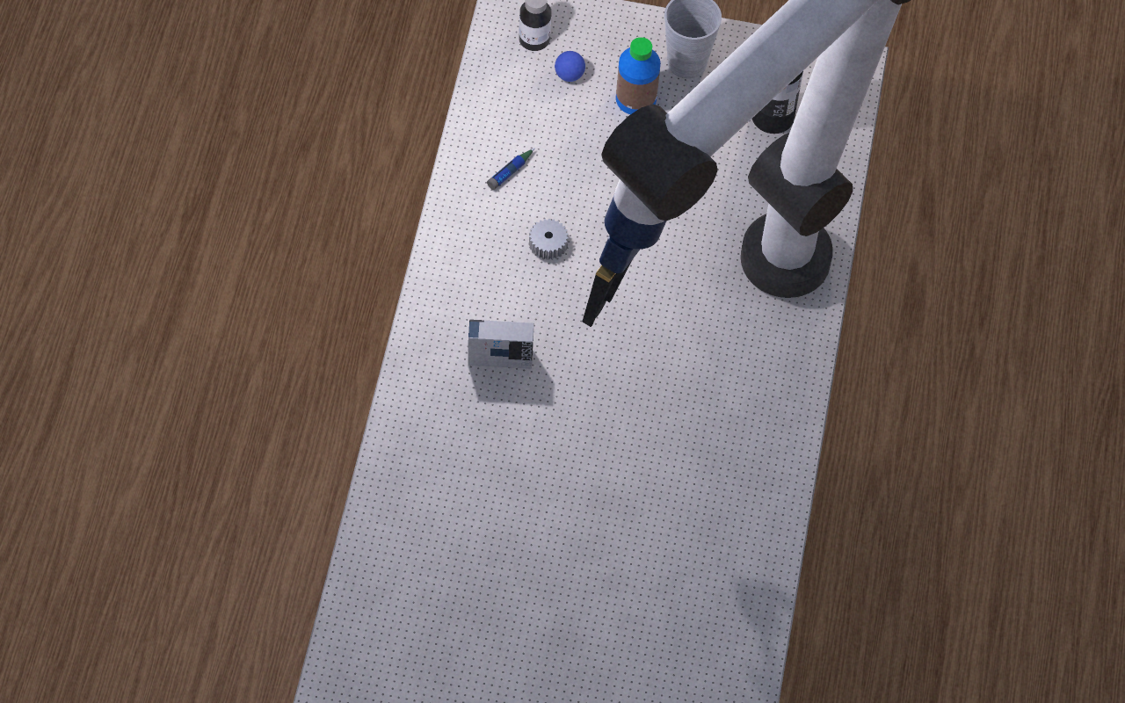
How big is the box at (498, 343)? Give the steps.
Real span ≈ 8.2 cm
Edge pixels: (469, 342), (532, 345)
Span in pixels = √((532 − 469)² + (345 − 342)²) = 63 px
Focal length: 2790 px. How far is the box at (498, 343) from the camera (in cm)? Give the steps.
Distance from the camera = focal length × real span / span in pixels = 2790 × 8.2 / 63 = 363.1 cm
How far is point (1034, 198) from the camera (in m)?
4.574
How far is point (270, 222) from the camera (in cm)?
449.9
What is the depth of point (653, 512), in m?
3.567
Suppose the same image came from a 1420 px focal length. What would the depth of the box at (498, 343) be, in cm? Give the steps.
Distance from the camera = focal length × real span / span in pixels = 1420 × 8.2 / 63 = 184.8 cm
